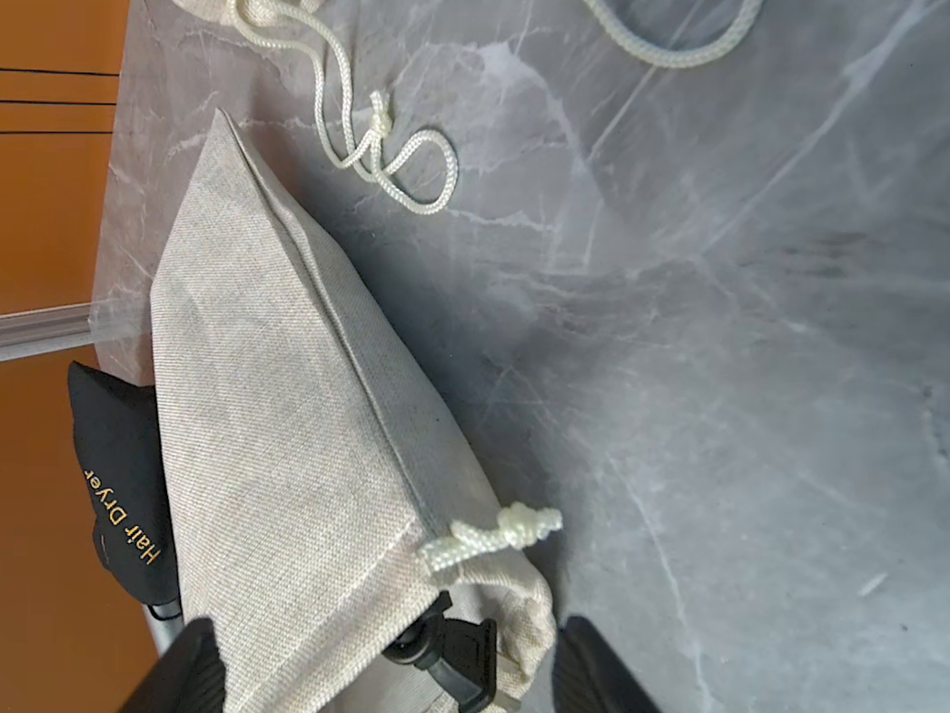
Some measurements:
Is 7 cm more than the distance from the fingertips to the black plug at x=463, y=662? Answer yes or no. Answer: no
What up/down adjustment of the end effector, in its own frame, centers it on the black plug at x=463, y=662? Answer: down 10.2 cm
